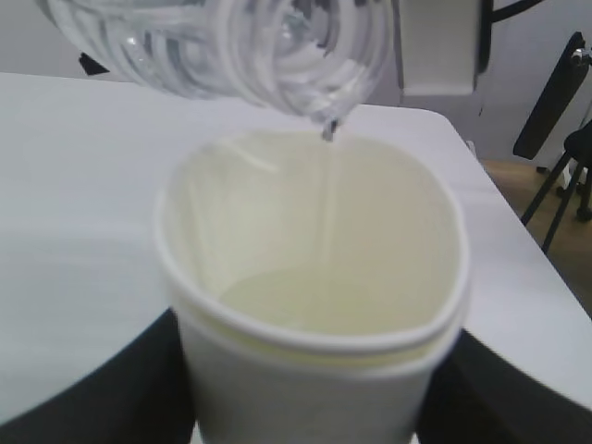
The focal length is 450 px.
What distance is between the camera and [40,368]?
8.32 inches

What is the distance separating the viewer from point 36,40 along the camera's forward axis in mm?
649

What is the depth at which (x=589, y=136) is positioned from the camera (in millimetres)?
1186

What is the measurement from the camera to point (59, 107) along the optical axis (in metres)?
0.445

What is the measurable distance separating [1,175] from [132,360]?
0.320m

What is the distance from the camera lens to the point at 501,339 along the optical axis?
254 millimetres

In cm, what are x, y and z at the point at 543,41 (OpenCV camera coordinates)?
(84.7, -56.7, 157.2)

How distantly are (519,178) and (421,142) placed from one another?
148.2 cm

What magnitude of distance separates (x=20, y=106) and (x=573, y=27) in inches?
67.36

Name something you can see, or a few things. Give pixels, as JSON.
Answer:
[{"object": "water", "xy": [325, 198]}]

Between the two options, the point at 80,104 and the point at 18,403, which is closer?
the point at 18,403

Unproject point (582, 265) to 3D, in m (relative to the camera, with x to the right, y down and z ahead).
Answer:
(0.851, 0.176, 1.366)

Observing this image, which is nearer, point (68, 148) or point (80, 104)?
point (68, 148)

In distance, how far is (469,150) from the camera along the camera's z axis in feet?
1.509

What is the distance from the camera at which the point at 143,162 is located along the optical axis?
1.236 feet

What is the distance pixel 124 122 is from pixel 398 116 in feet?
0.967

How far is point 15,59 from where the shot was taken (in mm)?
636

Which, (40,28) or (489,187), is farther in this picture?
(40,28)
